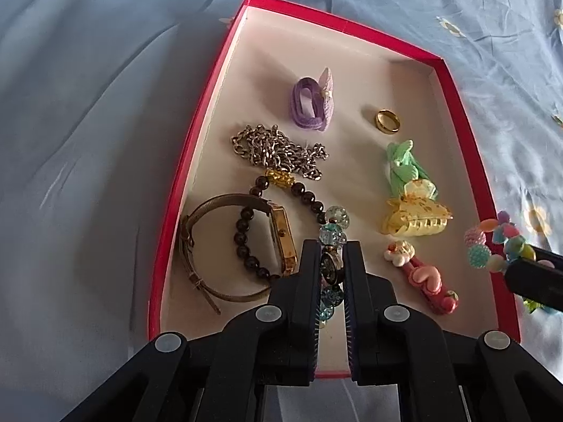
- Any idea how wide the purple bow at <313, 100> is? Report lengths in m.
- 0.031 metres.
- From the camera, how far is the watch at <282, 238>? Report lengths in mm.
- 159 millimetres.
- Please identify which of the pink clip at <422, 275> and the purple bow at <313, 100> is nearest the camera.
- The pink clip.
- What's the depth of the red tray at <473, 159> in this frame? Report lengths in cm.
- 25.6 centimetres.
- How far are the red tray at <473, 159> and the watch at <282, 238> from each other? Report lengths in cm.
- 17.8 centimetres.
